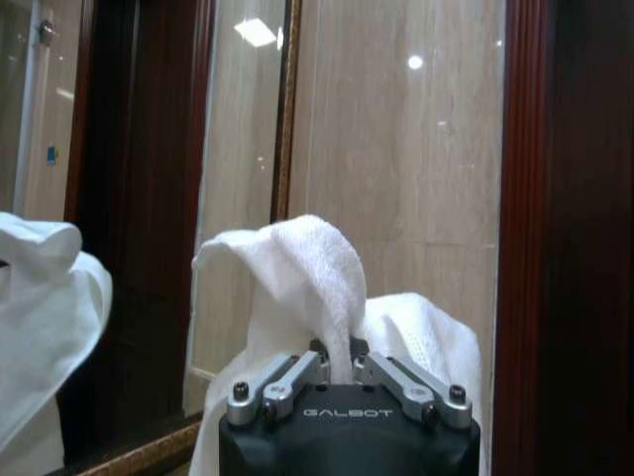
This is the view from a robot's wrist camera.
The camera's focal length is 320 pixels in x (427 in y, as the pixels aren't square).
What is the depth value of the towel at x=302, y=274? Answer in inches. 7.8 in
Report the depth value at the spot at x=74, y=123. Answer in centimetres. 130.7 cm
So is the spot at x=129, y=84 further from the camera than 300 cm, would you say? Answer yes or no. no
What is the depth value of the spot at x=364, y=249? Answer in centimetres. 66.7 cm
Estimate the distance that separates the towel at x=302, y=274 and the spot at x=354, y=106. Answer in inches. 22.6 in
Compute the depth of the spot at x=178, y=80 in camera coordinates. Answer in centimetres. 119.6 cm
